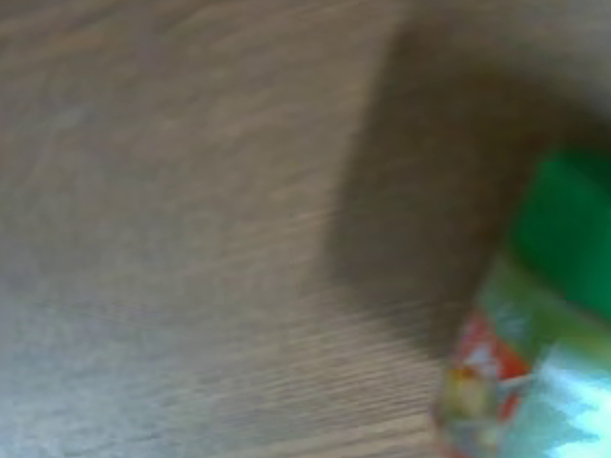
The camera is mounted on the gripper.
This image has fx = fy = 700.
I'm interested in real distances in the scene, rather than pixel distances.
- What's the length of the vector from the spot at x=329, y=316 to the spot at x=517, y=109?
- 8.4 centimeters.
- Estimate the camera's range to the spot at x=329, y=316.
- 21.8 centimeters.
- I'd like to know the distance between the spot at x=301, y=104 and the spot at x=577, y=201.
- 8.3 centimeters.
- If I drew a straight line from the spot at x=180, y=150 to the spot at x=275, y=452, how long would it be?
- 10.6 centimeters.
- Estimate how far from the lens the spot at x=577, y=201 is.
- 14.6 centimeters.
- Camera distance of the spot at x=275, y=452?
- 23.9 centimeters.
- distance from camera to the spot at x=517, y=109?
- 18.7 centimeters.
